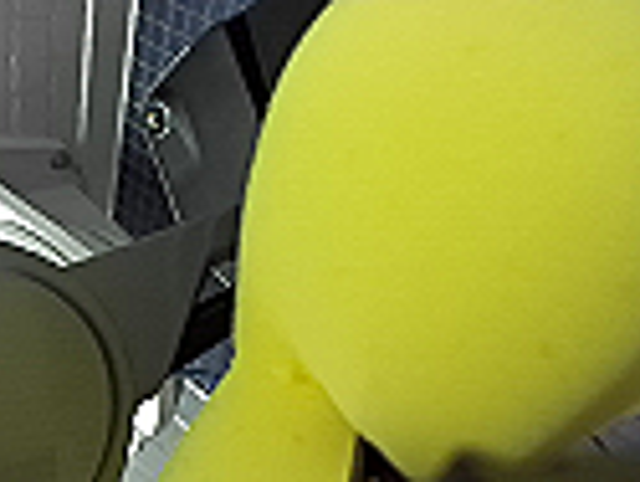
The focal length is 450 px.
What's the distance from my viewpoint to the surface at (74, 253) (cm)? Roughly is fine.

71 centimeters.

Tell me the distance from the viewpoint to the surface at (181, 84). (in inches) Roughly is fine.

26 inches.

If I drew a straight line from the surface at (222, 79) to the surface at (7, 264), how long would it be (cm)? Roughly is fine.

51 centimeters.

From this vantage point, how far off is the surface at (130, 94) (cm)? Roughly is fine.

114 centimeters.

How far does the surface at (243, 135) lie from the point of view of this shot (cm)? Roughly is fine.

63 centimeters.

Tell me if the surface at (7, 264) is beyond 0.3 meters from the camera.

Nope.

